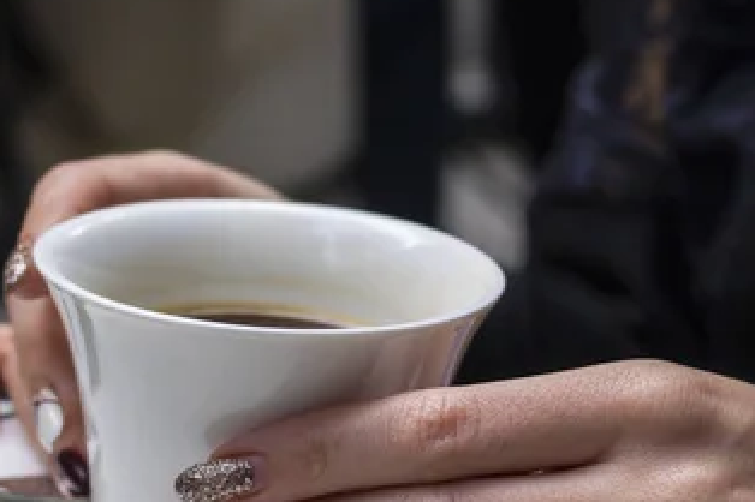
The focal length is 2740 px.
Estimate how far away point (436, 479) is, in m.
0.53
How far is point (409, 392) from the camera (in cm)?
53.2
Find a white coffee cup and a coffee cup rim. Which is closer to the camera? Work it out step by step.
White coffee cup: pixel (236, 363), depth ≈ 52.0 cm
Coffee cup rim: pixel (272, 207), depth ≈ 60.1 cm
Comparison: 52.0 < 60.1
Closer to the camera: white coffee cup
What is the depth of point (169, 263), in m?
0.59
